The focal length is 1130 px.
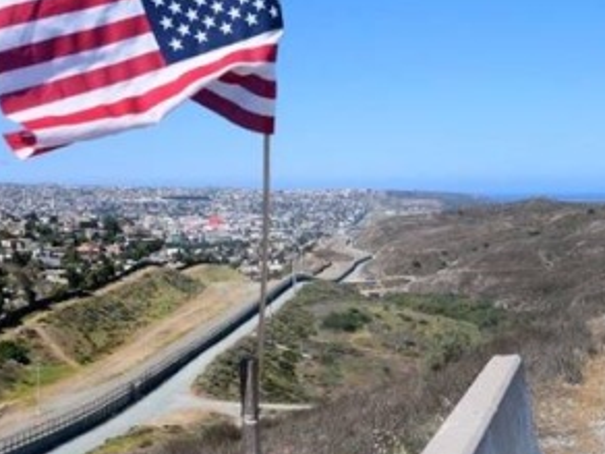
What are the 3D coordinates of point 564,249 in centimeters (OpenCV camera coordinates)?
(1854, 164, 7848)

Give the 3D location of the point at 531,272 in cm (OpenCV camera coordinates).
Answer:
(1498, 300, 7279)

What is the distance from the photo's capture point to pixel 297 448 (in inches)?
500

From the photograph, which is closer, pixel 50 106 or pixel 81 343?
pixel 50 106

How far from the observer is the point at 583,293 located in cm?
5140

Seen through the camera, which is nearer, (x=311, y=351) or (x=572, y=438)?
(x=572, y=438)

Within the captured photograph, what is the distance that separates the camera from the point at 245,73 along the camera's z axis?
553 cm

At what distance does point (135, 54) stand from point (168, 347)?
72.2 meters

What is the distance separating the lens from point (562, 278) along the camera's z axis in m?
63.4

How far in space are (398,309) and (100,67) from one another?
65.1m

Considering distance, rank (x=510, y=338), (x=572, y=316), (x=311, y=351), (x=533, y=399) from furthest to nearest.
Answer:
(x=311, y=351) > (x=572, y=316) > (x=510, y=338) > (x=533, y=399)

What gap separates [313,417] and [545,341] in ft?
12.2

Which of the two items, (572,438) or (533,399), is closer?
(572,438)

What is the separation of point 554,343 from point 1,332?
63.5m

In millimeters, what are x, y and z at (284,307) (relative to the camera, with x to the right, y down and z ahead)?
(-1156, 5501, 77459)

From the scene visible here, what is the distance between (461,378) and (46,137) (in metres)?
8.33

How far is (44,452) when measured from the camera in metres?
46.6

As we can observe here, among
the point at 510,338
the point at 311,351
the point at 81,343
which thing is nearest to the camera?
the point at 510,338

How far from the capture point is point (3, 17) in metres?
5.21

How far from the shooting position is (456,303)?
69185 mm

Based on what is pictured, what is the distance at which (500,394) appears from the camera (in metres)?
7.17

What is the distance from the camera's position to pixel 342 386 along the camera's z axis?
2113 inches

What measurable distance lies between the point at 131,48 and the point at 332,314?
209 feet
